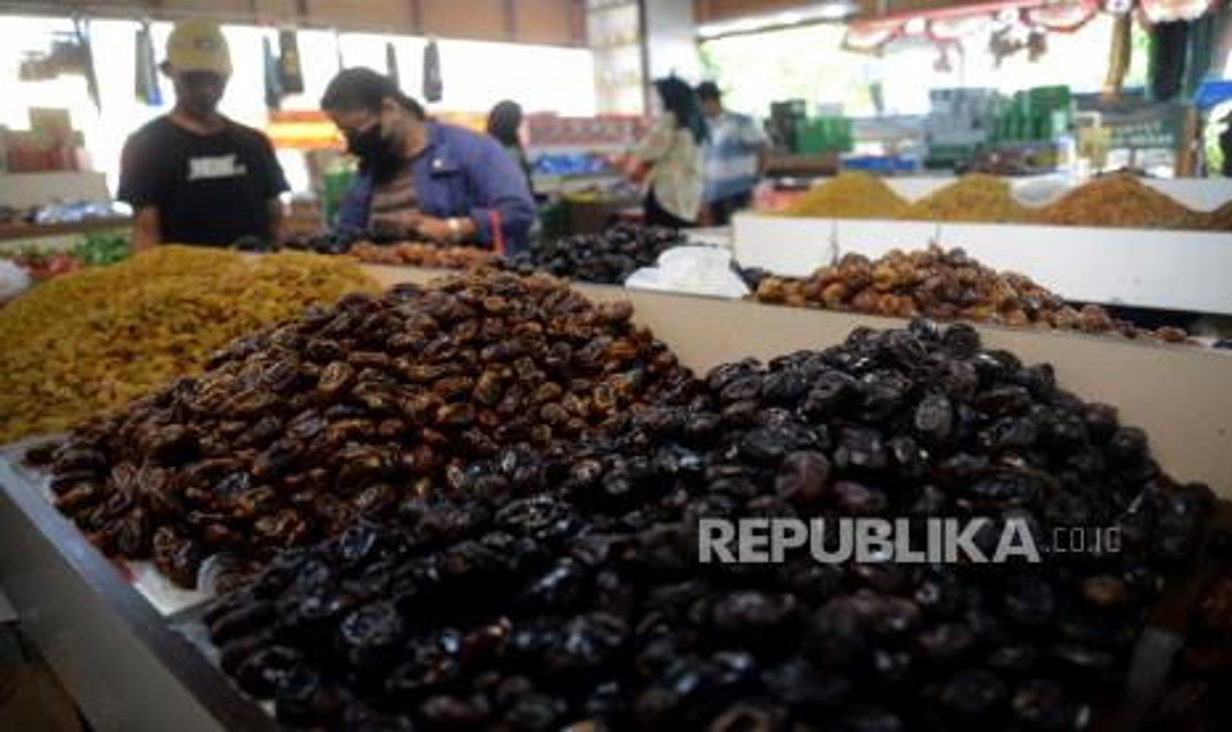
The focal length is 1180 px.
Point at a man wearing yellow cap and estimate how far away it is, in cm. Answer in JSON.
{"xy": [200, 157], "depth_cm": 353.5}
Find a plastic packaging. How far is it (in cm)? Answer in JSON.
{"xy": [692, 274], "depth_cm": 247.2}
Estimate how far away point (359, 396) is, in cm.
194.1
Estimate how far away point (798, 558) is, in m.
1.53
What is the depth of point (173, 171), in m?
3.51
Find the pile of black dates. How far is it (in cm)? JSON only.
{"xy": [600, 253], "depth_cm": 284.1}
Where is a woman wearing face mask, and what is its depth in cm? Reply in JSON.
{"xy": [425, 171], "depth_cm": 338.0}
